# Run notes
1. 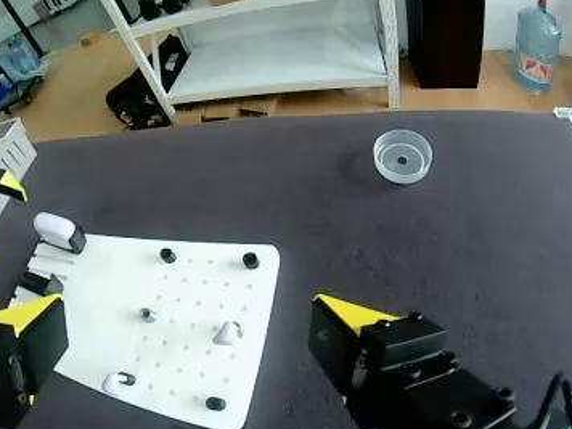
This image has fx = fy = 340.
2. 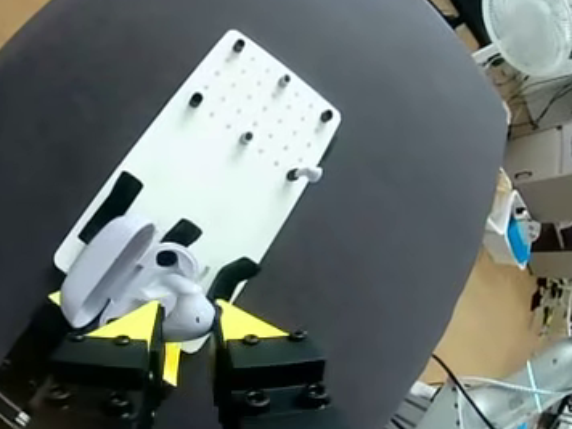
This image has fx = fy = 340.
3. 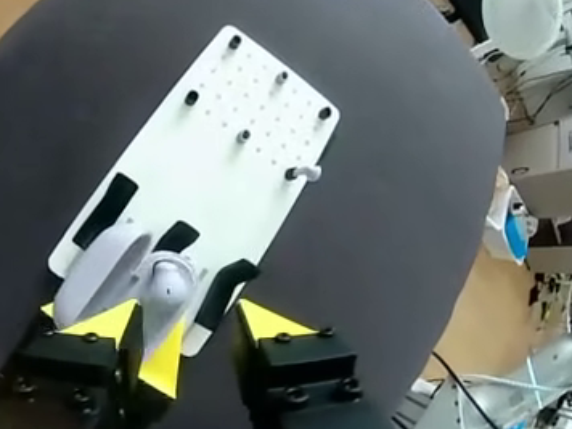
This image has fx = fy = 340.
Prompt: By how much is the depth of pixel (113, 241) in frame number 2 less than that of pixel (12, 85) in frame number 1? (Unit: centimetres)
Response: 221.5 cm

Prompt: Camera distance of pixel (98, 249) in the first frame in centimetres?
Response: around 32.6 cm

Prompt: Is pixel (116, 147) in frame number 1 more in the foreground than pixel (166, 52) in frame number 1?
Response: yes

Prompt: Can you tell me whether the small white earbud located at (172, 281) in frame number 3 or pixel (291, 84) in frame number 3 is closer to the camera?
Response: the small white earbud located at (172, 281) in frame number 3

